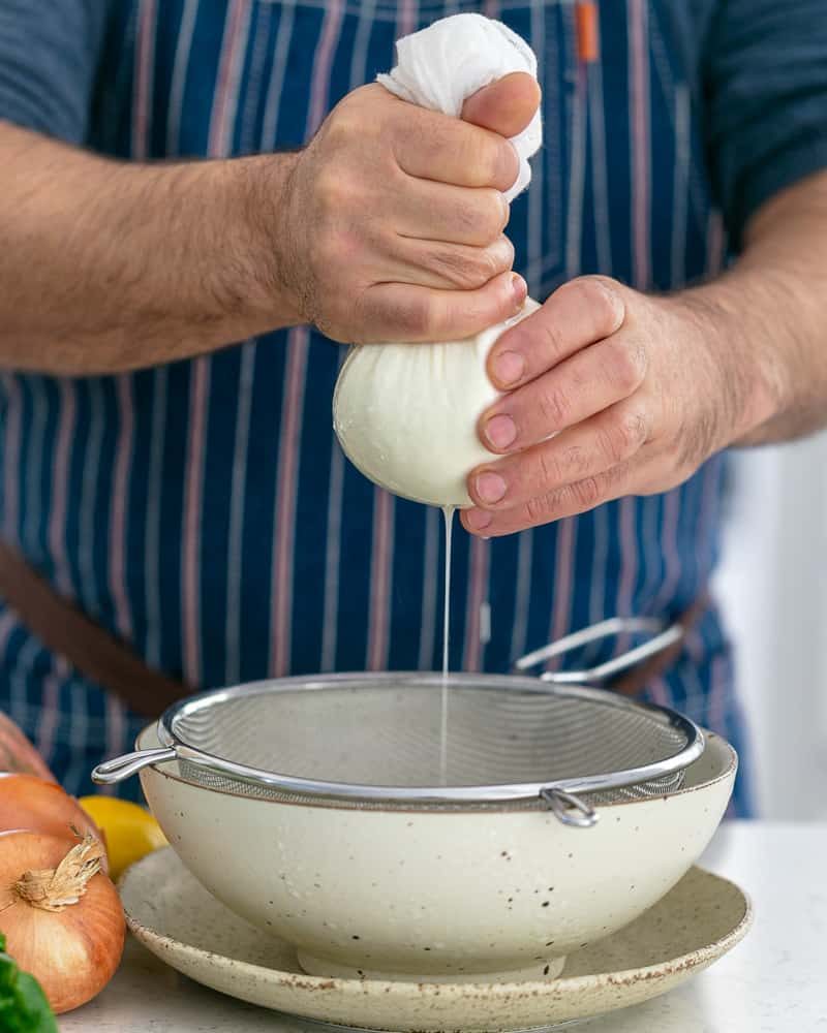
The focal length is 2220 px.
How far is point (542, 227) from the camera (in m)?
1.307
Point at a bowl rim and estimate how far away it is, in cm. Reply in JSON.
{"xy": [449, 808], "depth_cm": 82.1}
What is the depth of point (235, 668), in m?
1.330
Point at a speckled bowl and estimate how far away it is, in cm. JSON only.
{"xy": [435, 871], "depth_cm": 82.0}
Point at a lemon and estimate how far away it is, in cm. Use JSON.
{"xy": [124, 831], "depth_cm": 102.8}
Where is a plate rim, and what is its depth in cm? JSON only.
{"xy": [423, 987], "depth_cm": 81.9}
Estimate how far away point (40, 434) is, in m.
1.369
